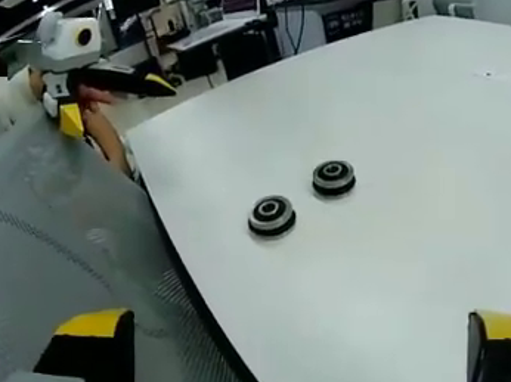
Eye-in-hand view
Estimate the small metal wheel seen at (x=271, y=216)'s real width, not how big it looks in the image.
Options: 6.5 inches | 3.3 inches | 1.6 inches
1.6 inches
